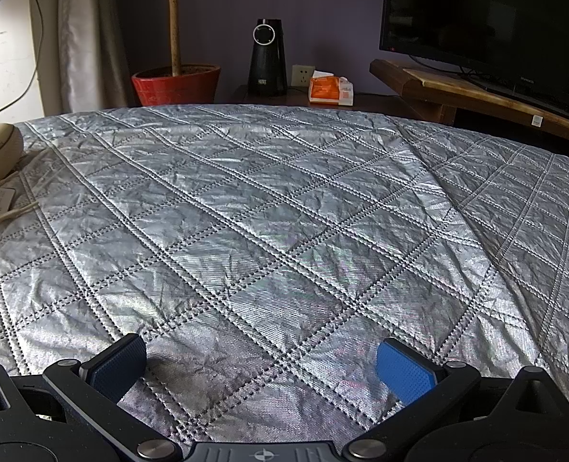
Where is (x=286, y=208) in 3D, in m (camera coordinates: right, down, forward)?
(0.001, -0.016, 0.257)

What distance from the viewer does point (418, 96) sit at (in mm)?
871

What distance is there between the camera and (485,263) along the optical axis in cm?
21.3

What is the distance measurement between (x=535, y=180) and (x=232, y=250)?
38.1cm

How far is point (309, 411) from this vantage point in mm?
130

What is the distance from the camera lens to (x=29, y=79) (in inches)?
31.12

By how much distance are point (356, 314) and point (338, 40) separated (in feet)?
4.179

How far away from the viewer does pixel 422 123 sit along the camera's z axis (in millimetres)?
475

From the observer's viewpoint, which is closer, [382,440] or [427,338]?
[382,440]

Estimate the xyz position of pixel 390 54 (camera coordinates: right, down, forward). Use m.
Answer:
(0.408, -0.676, 1.212)

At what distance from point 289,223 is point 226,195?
58mm

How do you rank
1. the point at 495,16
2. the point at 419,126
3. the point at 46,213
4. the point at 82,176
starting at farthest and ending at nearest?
the point at 495,16, the point at 419,126, the point at 82,176, the point at 46,213

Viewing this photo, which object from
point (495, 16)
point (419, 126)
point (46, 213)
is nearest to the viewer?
point (46, 213)

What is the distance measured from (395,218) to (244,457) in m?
0.223

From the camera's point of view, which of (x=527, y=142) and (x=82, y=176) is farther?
(x=527, y=142)

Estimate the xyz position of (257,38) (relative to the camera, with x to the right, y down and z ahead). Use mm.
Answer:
(-75, -593, 989)

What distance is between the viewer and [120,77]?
958 mm

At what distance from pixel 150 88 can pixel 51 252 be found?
0.802 metres

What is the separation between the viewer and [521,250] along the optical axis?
0.772 feet

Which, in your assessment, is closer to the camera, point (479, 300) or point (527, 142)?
point (479, 300)

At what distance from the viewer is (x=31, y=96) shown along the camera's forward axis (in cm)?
82.2

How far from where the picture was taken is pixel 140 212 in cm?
24.7

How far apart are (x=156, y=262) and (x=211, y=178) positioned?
0.111m
